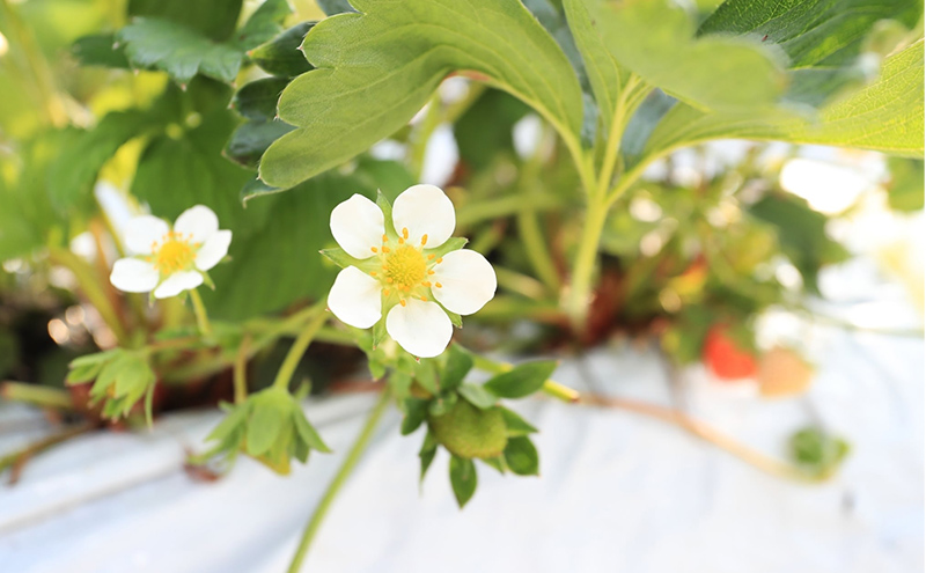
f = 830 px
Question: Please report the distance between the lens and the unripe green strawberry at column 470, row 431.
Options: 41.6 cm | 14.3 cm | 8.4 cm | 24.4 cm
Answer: 14.3 cm

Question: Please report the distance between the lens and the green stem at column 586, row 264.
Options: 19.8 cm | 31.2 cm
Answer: 19.8 cm

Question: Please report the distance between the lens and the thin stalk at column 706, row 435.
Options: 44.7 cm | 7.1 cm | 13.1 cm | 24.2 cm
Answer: 24.2 cm

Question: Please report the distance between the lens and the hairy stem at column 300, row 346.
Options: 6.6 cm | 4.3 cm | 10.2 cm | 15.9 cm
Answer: 15.9 cm

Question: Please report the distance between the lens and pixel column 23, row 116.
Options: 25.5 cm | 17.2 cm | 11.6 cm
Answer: 25.5 cm

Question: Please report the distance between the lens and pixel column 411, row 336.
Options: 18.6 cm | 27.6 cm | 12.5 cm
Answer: 12.5 cm

